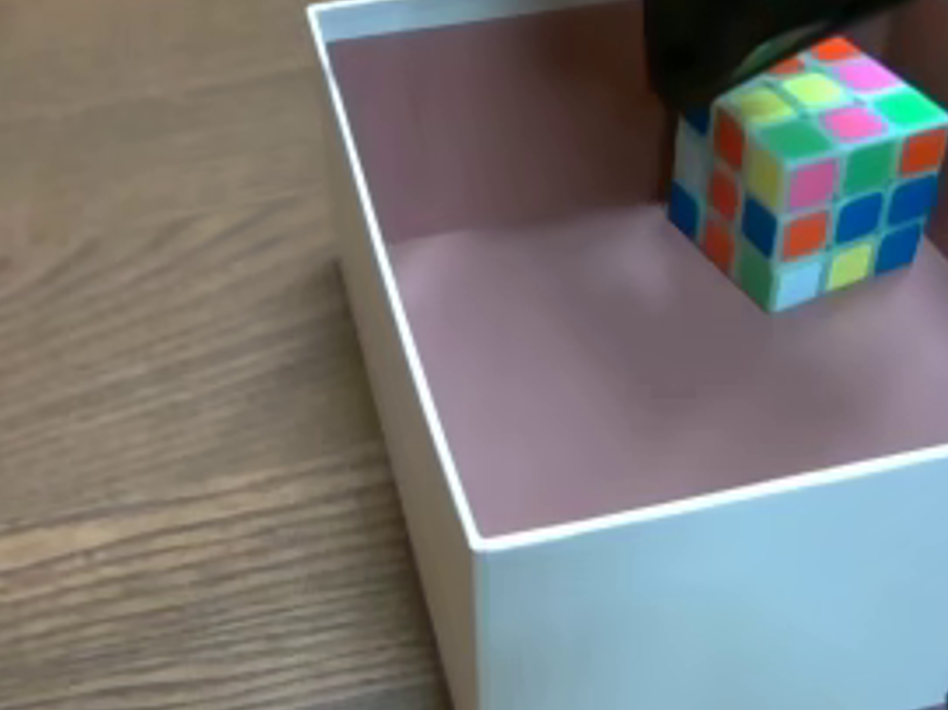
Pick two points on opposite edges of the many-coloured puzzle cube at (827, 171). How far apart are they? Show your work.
True span ≈ 8.3 cm
Edges: (695, 243), (944, 109)
Apparent span = √((944 − 695)² + (243 − 109)²) = 283 px
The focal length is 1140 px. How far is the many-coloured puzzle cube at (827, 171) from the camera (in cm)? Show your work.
Depth = focal length × true span ÷ apparent span = 1140 × 8.3 ÷ 283 = 33.4 cm
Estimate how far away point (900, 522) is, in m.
0.193
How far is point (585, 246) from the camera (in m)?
0.368
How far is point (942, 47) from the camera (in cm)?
33.9
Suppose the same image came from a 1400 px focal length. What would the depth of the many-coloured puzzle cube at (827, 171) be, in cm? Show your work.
Depth = focal length × true span ÷ apparent span = 1400 × 8.3 ÷ 283 = 41.1 cm
